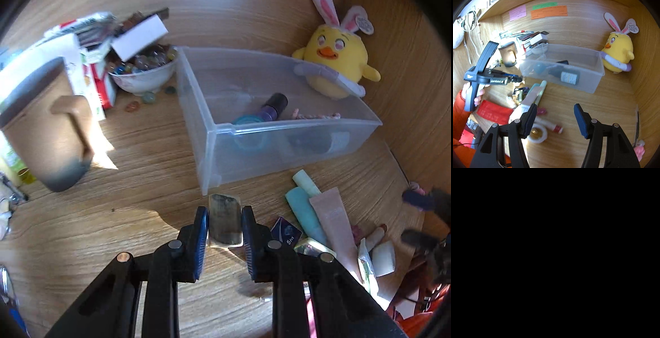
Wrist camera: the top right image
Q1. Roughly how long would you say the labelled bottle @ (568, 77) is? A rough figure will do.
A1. Around 82mm.

